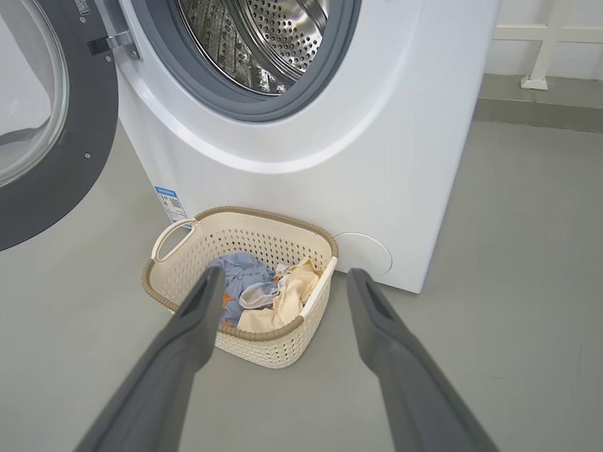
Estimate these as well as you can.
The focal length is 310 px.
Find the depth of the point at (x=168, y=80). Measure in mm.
~471 mm

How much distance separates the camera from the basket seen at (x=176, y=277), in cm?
~53.1 cm

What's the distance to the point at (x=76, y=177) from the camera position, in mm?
~457 mm

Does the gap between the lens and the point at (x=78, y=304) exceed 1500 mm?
No

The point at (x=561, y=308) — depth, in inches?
~20.2 in

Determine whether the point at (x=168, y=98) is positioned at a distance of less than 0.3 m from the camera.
No

